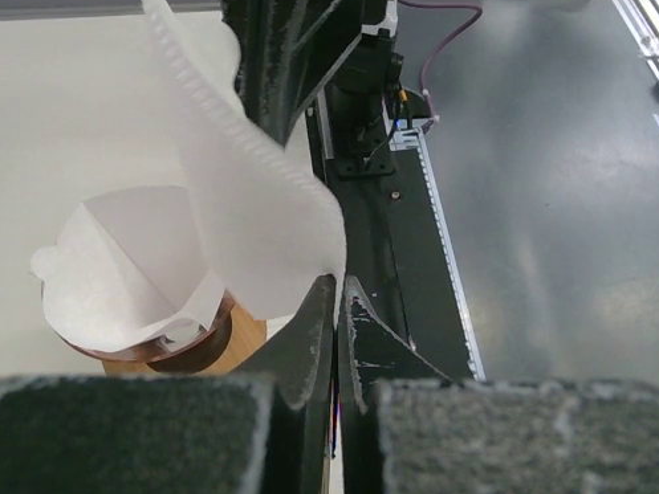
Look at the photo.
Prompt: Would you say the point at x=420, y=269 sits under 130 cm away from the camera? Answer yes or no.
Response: Yes

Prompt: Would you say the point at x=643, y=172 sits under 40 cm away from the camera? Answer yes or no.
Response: No

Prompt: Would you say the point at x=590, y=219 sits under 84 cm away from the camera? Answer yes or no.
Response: Yes

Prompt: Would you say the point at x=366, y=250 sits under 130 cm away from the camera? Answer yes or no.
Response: Yes

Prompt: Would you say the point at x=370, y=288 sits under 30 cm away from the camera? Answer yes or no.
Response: No

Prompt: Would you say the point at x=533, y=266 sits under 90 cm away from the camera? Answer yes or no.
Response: Yes

